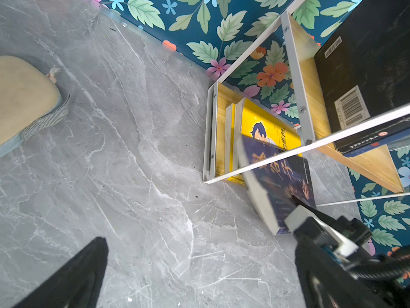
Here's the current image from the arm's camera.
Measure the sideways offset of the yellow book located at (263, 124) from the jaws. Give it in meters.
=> 0.128m right
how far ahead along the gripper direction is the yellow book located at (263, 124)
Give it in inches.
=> 11.7in
